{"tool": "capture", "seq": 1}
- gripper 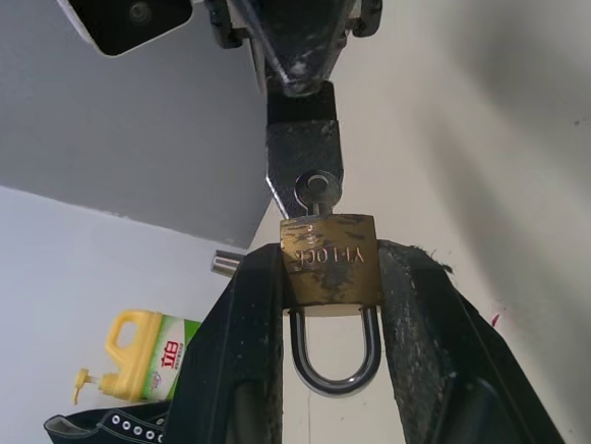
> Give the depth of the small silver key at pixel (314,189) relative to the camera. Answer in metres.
The depth is 0.113m.
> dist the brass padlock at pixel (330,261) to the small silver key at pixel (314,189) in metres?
Around 0.027m, point to point.
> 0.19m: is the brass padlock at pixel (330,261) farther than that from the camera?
no
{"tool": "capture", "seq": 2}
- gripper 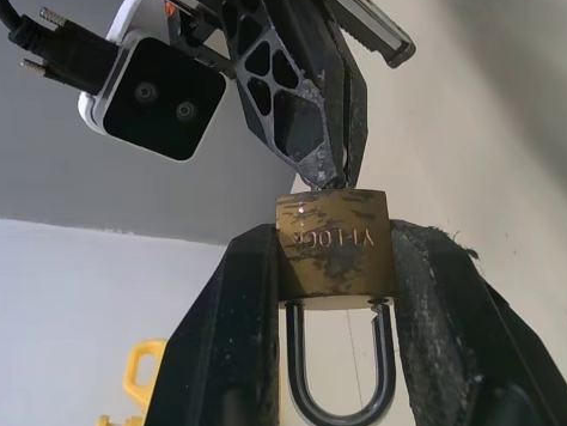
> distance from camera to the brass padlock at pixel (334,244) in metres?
Depth: 0.094m.
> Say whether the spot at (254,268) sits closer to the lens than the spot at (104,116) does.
yes
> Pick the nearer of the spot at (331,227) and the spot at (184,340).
The spot at (184,340).
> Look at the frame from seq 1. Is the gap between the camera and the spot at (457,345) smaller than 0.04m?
no
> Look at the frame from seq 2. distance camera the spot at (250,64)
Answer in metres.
Looks like 0.126m.
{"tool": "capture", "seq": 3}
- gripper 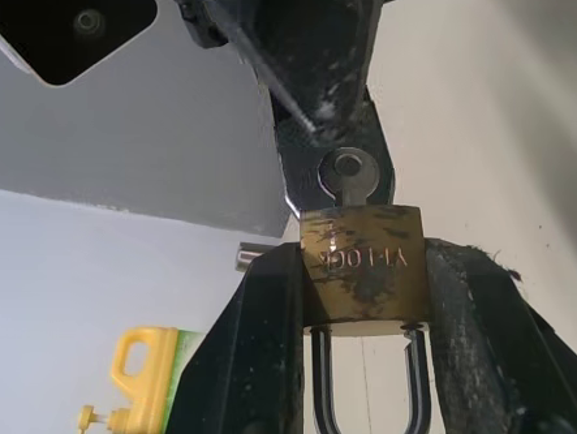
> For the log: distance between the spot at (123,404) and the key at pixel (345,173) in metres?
I get 0.678m.
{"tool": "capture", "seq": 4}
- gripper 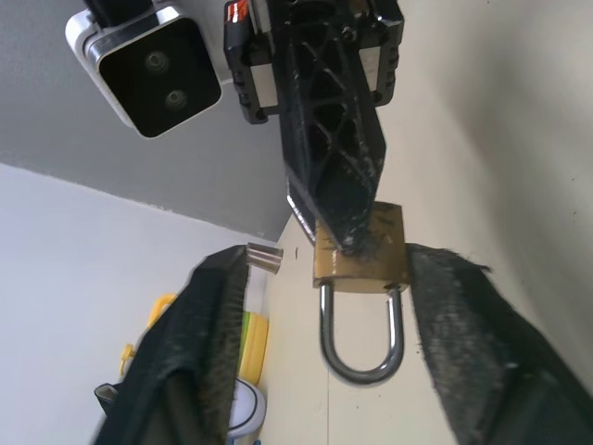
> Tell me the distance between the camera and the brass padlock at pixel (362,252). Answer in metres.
About 0.097m from the camera.
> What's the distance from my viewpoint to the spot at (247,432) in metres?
Roughly 0.514m.
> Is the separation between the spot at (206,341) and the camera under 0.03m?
no
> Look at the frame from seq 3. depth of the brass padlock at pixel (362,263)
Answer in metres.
Looks like 0.092m.
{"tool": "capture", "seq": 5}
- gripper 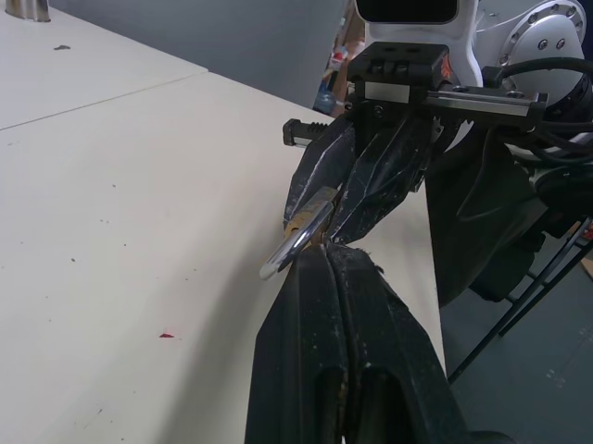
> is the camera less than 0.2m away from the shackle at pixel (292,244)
yes
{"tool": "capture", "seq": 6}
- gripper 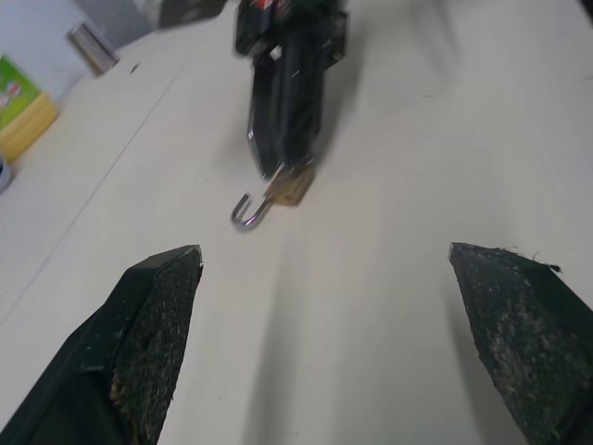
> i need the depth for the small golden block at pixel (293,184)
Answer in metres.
Close to 0.199m.
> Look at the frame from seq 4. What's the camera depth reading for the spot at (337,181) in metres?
That's 0.090m.
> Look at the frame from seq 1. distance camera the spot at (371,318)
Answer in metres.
Maybe 0.095m.
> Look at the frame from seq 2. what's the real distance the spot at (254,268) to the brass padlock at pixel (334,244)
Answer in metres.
They're about 0.022m apart.
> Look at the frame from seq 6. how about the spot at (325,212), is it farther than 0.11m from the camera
yes
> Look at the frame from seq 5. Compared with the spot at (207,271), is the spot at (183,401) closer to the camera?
yes
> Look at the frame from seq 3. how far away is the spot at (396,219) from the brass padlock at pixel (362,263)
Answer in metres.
Around 0.012m, point to point.
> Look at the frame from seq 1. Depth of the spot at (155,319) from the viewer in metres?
Maybe 0.621m.
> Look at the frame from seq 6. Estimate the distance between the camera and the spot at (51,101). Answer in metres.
Roughly 0.580m from the viewpoint.
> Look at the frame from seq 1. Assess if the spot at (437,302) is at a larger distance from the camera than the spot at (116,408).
no
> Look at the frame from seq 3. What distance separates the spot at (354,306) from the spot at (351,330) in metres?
I get 0.008m.
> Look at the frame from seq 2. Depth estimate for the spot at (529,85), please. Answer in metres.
The camera is 0.212m from the spot at (529,85).
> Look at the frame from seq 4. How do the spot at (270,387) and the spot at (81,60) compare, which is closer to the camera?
The spot at (81,60) sits closer.
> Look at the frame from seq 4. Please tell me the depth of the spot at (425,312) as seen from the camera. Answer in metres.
0.086m, roughly.
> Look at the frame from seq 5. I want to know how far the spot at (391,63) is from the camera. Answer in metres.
The camera is 0.136m from the spot at (391,63).
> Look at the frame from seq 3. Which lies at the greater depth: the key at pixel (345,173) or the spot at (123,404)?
The spot at (123,404) is more distant.
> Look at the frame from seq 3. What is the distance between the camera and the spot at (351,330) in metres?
Its depth is about 0.095m.
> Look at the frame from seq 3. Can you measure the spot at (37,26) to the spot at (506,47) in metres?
approx 0.210m
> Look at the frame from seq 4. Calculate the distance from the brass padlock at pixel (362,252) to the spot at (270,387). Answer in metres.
Best guess: 0.502m.
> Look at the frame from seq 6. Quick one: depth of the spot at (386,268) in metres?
I'd say 0.150m.
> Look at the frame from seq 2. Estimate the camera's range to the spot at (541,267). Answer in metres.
The spot at (541,267) sits about 0.195m away.
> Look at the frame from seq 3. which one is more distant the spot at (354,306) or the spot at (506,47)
The spot at (506,47) is further.
